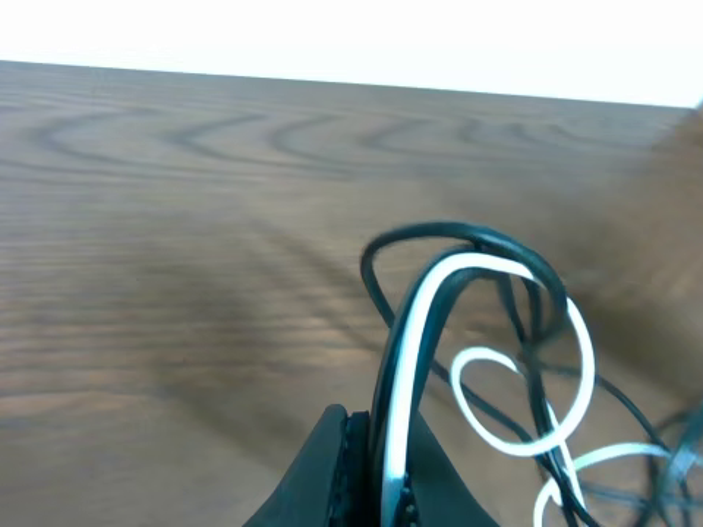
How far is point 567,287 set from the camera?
1.603ft

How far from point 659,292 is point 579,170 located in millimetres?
189

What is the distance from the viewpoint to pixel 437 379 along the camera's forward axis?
38.6 centimetres

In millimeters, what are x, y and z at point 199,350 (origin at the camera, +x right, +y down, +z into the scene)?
(-109, 63, 349)

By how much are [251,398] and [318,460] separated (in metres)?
0.28

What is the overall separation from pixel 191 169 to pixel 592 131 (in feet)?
1.88

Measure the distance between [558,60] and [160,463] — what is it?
0.68 m

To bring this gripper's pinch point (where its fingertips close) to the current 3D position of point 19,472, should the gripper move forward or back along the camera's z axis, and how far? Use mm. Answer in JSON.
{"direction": "forward", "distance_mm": 186}

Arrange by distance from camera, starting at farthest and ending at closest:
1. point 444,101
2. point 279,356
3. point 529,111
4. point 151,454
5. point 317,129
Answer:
1. point 529,111
2. point 444,101
3. point 317,129
4. point 279,356
5. point 151,454

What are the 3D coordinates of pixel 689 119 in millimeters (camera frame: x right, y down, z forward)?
(603, -258, 815)

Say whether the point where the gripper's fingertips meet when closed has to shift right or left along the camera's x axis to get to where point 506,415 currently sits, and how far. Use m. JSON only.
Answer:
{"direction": "right", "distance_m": 0.124}

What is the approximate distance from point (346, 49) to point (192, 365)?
39.3 cm

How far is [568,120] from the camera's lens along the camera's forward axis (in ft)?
2.25

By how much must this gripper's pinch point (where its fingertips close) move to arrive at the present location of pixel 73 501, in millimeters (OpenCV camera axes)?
(-164, 104, 184)

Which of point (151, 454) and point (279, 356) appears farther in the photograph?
point (279, 356)

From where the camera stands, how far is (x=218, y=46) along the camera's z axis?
1.647 feet

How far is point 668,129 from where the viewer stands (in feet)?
2.52

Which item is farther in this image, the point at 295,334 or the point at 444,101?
the point at 444,101

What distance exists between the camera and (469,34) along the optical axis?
1.886 ft

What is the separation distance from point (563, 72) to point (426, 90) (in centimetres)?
22.0

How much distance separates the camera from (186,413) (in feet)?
1.06

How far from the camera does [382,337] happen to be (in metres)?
0.40

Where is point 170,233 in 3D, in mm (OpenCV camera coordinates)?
(-148, -25, 397)

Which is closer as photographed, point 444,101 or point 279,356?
point 279,356

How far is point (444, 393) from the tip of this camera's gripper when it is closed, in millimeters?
304

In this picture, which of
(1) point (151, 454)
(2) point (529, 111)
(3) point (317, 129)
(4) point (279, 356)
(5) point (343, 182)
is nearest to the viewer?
(1) point (151, 454)

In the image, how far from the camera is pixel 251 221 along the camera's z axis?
0.42 metres
